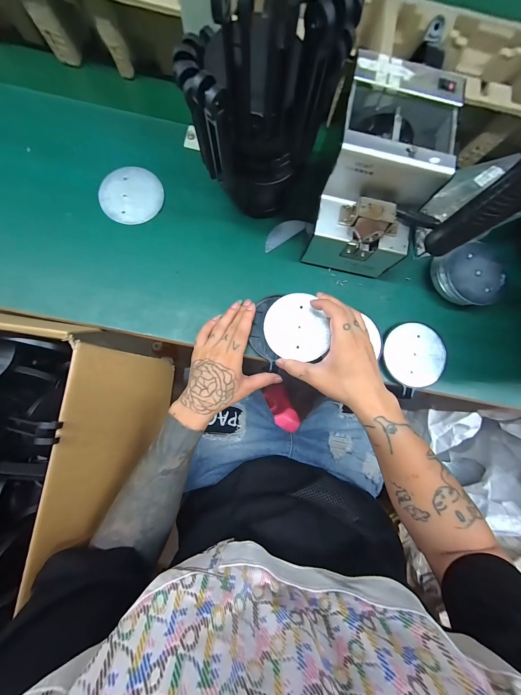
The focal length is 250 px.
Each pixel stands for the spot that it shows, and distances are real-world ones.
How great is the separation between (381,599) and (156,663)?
0.637 feet

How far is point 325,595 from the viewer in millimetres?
247

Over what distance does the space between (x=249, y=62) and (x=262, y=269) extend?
0.223m

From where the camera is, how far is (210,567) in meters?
0.241

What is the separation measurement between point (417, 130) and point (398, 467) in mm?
407

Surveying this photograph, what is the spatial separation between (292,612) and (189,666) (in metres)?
0.089

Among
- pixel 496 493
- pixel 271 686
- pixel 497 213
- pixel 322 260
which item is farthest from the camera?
pixel 496 493

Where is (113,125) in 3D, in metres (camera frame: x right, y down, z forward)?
(-0.237, -0.357, 0.409)

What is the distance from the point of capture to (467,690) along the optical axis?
0.164m

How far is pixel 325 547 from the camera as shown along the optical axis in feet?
1.072

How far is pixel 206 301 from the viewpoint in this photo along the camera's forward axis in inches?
14.98

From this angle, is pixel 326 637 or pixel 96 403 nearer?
pixel 326 637

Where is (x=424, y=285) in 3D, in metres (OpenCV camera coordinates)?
(0.261, -0.100, 0.404)

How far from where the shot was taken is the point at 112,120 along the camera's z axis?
1.340ft

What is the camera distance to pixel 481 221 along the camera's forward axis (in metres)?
0.249

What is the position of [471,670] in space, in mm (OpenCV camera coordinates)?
(142, 218, 171)

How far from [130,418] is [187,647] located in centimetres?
26.0

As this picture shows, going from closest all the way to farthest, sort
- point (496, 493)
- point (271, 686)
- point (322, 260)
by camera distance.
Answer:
1. point (271, 686)
2. point (322, 260)
3. point (496, 493)

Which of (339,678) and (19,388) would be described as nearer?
(339,678)

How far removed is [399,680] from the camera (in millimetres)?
170

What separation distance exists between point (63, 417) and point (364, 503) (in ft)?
1.489

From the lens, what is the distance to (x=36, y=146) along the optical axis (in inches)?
15.30
